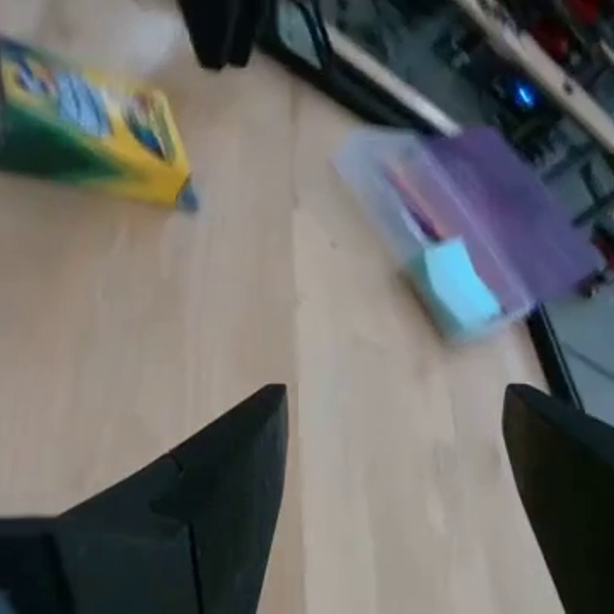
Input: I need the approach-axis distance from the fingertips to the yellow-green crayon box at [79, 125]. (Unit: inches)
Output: 7.9in
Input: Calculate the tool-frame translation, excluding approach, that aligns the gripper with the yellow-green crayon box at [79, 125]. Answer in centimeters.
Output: left 14.6cm, then up 4.5cm
